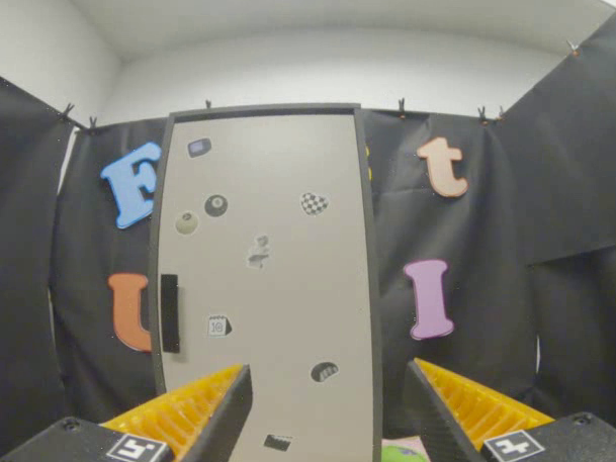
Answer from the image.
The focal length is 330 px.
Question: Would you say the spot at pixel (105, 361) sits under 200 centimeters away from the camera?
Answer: Yep.

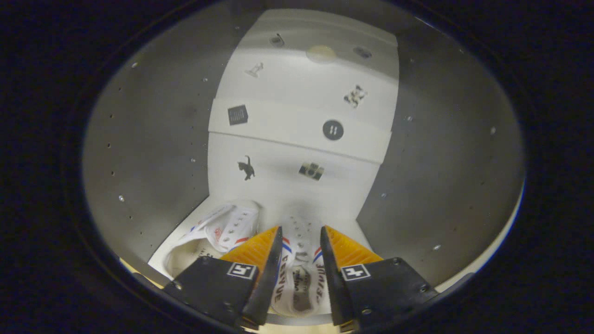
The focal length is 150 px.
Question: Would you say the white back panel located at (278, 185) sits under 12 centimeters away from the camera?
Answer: Nope.

